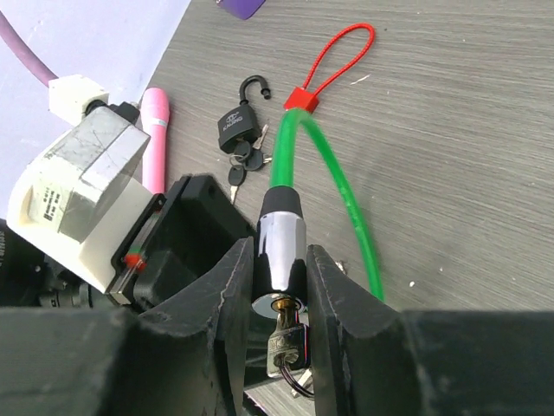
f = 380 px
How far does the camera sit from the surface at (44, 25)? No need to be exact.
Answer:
62 cm
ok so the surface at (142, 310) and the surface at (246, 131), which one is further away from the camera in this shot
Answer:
the surface at (246, 131)
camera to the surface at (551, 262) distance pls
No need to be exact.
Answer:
29 cm
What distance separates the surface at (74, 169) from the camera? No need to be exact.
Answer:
14 cm
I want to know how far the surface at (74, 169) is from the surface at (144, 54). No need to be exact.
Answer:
71 cm
